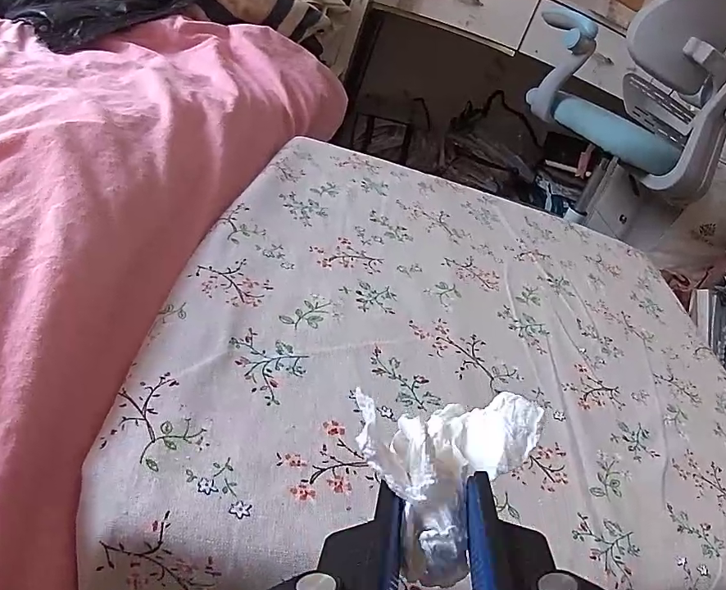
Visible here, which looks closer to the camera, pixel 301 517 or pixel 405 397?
pixel 301 517

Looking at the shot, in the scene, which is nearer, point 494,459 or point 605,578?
point 494,459

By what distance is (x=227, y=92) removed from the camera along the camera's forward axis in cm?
52.7

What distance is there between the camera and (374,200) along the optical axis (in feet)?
1.635

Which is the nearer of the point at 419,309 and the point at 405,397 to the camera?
the point at 405,397

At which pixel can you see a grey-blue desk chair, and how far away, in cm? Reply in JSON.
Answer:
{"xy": [660, 92], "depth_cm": 83.9}

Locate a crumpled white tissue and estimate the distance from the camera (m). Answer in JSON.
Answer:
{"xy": [443, 451], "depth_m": 0.124}

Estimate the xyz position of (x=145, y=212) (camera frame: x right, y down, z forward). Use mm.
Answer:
(-147, -58, 316)

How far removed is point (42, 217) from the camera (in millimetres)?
251

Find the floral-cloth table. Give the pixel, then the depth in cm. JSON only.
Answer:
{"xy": [431, 288], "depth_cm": 39.3}

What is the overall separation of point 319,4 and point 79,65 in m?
0.729

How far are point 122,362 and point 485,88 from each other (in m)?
1.797

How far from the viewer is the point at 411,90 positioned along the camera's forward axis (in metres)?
1.781

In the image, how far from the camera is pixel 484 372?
32.5cm

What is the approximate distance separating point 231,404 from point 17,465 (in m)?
0.113

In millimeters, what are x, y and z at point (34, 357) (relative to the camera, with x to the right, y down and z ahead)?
(-151, 23, 195)

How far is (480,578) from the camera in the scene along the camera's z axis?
7.6 cm

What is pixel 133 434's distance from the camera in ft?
0.690

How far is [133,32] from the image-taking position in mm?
588

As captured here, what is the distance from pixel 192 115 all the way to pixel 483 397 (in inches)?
14.13
